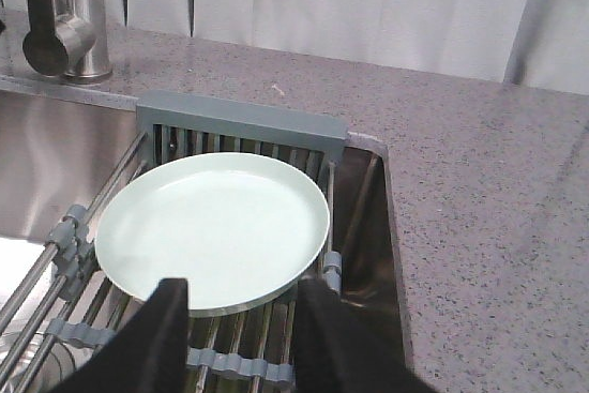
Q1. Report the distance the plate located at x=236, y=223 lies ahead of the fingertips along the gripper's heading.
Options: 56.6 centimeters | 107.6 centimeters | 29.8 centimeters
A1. 29.8 centimeters

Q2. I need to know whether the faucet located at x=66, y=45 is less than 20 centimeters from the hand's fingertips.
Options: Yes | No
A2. No

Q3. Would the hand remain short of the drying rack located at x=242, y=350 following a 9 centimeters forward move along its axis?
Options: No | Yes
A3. Yes

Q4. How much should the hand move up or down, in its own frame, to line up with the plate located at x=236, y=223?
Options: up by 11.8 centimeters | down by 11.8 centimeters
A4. down by 11.8 centimeters

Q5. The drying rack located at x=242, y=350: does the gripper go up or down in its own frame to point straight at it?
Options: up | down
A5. down

